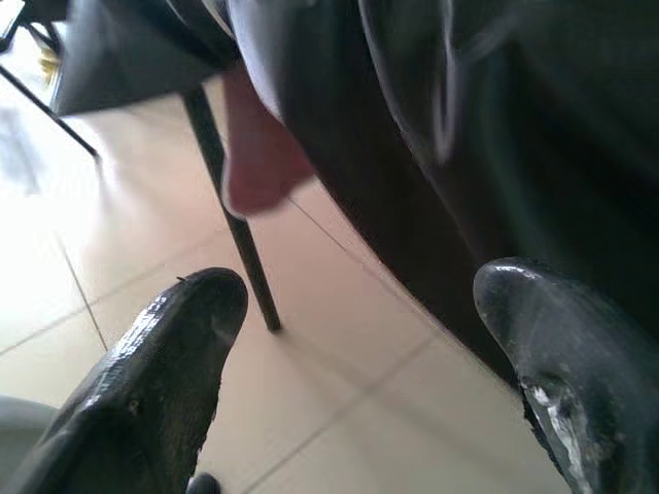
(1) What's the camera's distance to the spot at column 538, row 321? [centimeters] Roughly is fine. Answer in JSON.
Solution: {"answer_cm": 8}
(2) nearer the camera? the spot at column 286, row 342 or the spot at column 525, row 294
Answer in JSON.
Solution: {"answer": "spot at column 525, row 294"}
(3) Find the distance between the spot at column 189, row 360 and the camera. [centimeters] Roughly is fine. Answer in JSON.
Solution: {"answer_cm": 7}
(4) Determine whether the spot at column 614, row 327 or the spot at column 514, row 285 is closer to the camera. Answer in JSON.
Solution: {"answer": "spot at column 614, row 327"}
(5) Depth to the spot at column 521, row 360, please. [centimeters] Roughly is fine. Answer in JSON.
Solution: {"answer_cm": 8}
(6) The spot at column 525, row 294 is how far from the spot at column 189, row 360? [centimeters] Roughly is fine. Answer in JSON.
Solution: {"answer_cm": 6}
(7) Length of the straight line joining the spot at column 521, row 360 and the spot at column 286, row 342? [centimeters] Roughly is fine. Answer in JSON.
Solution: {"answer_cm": 83}
